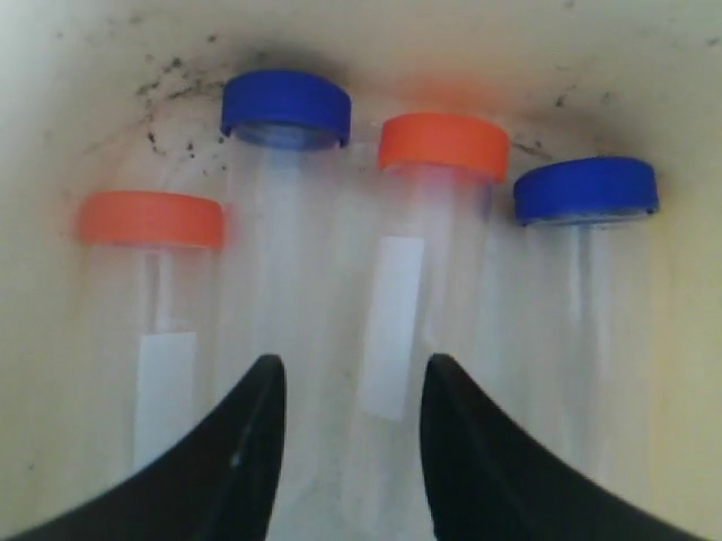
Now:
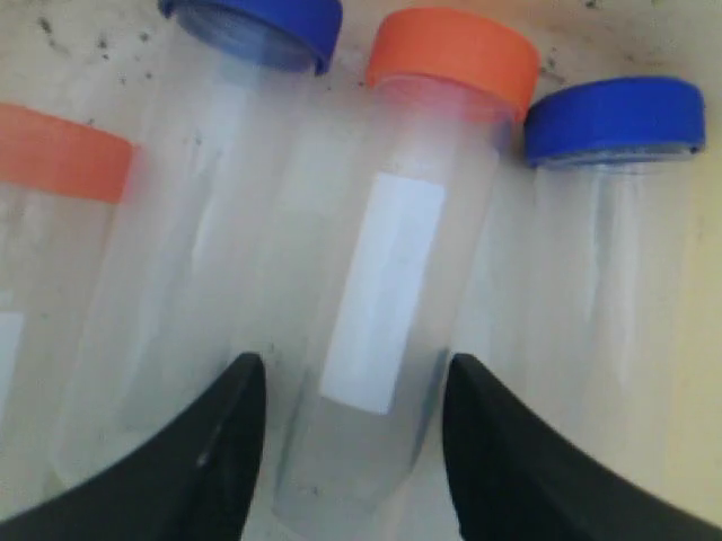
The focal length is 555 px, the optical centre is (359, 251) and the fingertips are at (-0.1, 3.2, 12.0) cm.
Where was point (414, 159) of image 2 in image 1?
[417, 223]
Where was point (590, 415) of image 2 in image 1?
[577, 422]
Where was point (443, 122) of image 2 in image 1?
[438, 195]
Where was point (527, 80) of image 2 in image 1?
[502, 161]
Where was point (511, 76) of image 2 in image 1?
[489, 158]
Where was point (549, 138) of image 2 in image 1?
[531, 204]
